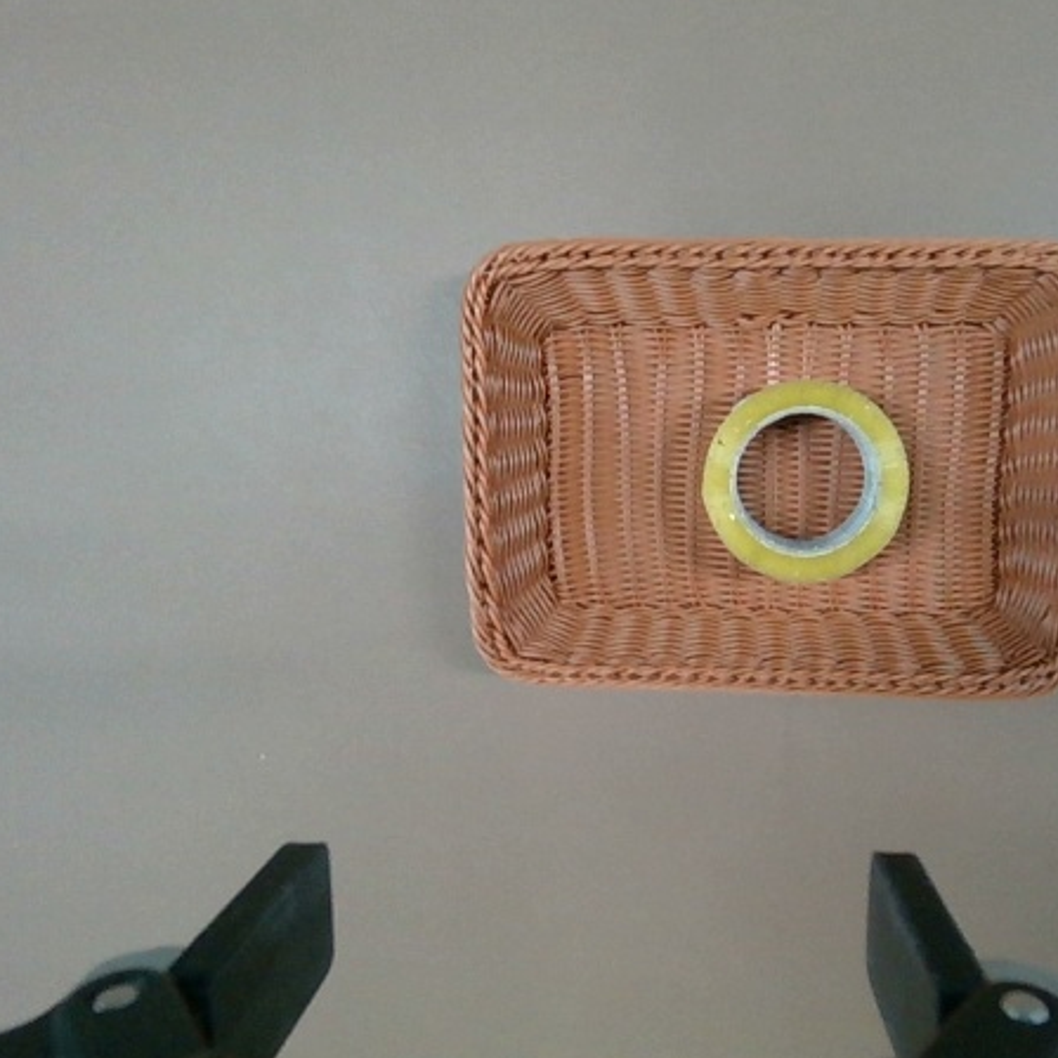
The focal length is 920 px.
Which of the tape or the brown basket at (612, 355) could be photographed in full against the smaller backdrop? the tape
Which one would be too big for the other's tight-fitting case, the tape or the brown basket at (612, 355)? the brown basket
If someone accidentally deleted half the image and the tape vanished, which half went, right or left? right
